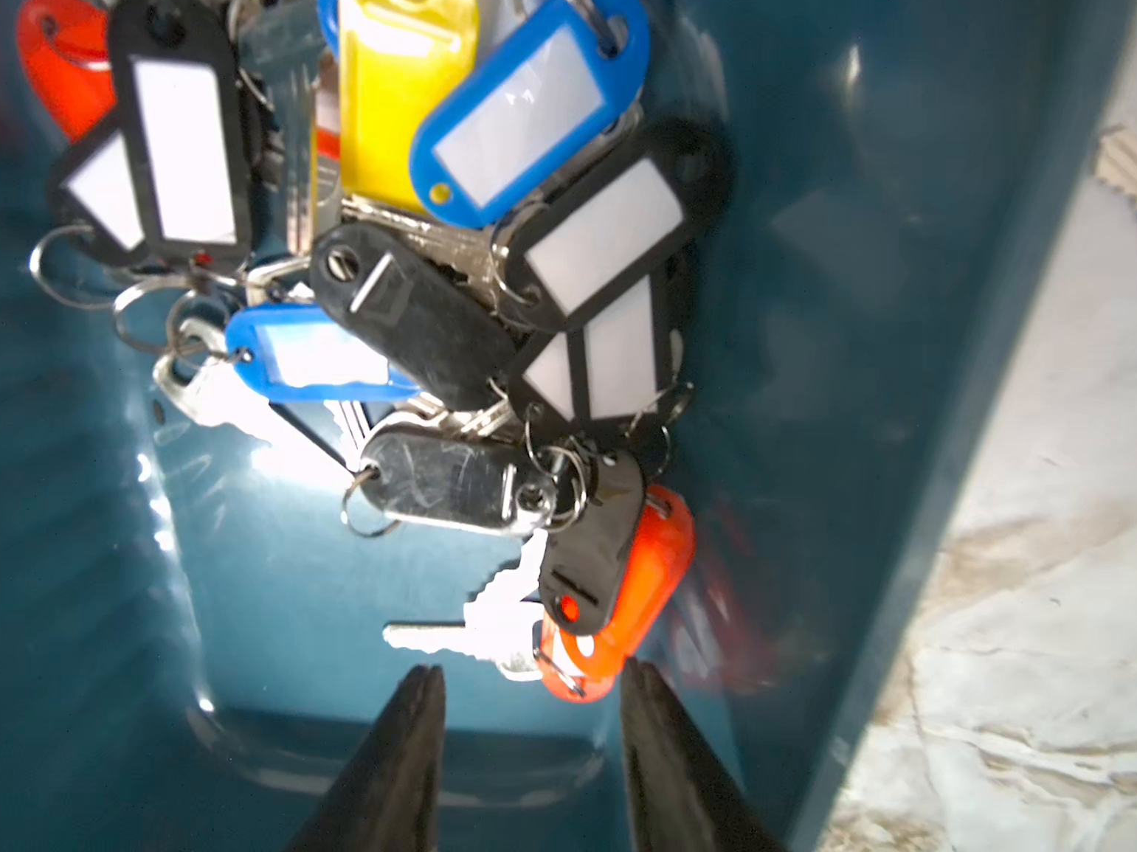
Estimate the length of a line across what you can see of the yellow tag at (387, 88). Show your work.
True span ~ 2.0 cm
Opposite edges: (340, 88), (454, 88)
Span in the image = 454 - 340 = 114 px
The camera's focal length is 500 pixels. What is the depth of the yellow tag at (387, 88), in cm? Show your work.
Depth = focal length * true span / span in the image = 500 * 2.0 / 114 = 8.8 cm
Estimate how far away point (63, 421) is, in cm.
11.3
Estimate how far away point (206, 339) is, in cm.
11.4
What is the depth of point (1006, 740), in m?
0.161
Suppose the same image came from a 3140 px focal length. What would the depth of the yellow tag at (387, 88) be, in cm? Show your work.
Depth = focal length * true span / span in the image = 3140 * 2.0 / 114 = 55.1 cm
